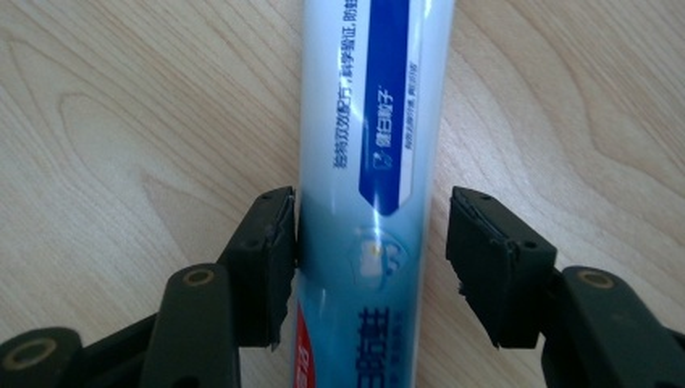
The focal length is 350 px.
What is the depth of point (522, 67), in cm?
12.0
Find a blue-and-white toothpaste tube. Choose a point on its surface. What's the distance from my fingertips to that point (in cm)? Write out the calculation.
Where the fingertips would meet: at (369, 214), depth ≈ 11.2 cm
Blue-and-white toothpaste tube: at (377, 41), depth ≈ 9.3 cm
Forward = object depth - fingertip depth = 9.3 - 11.2 = -1.9 cm
Right of the fingertips ≈ 0.1 cm
Down from the fingertips ≈ -4.7 cm
Total distance = sqrt(forward^2 + right^2 + down^2) = sqrt((-1.9)^2 + 0.1^2 + (-4.7)^2) = 5.1 cm
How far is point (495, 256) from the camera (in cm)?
7.3
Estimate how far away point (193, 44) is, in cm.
12.5
